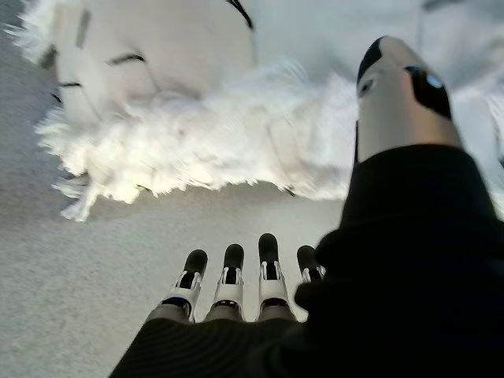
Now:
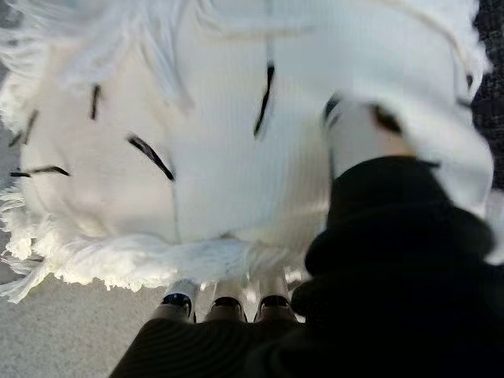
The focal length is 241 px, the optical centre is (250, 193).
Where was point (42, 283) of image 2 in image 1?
[95, 203]
